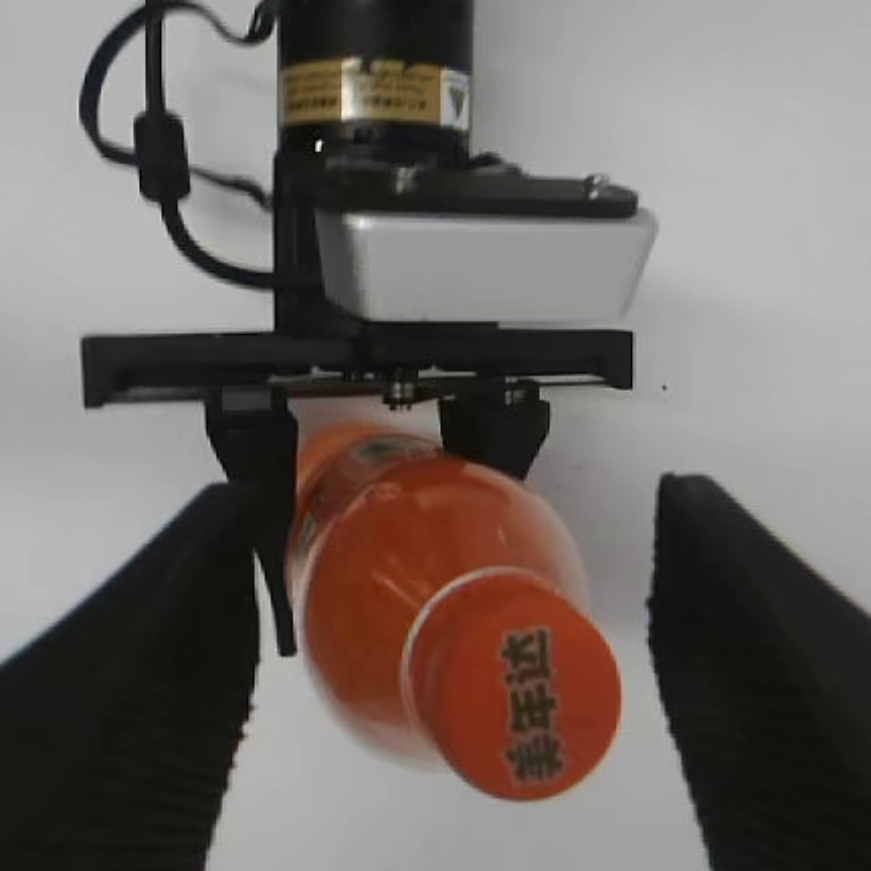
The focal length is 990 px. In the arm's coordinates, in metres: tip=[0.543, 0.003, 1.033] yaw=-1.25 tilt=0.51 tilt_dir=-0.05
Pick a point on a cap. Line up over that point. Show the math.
Cap: at (518, 686)
Where the gripper would land: (372, 490)
Gap right in the picture ≈ 0.014 m
Gap up in the picture ≈ -0.022 m
Picture right, in the arm's axes = (cos(yaw), sin(yaw)) = (cos(-1.25), sin(-1.25)) = (0.315, -0.949)
Picture up, in the arm's axes = (-sin(yaw), cos(yaw)) = (0.949, 0.315)
Move = gap right × picture right + gap up × picture up = 0.014 × (0.315, -0.949) + (-0.022) × (0.949, 0.315) = (-0.016, -0.020) m
Target = tip + move = (0.543, 0.003) + (-0.016, -0.020) = (0.527, -0.017) m
Distance to move = √((-0.016)² + (-0.020)²) = 0.026 m
Lined up before moving (within 0.02 m)? 0.026 ≥ 0.02, so no
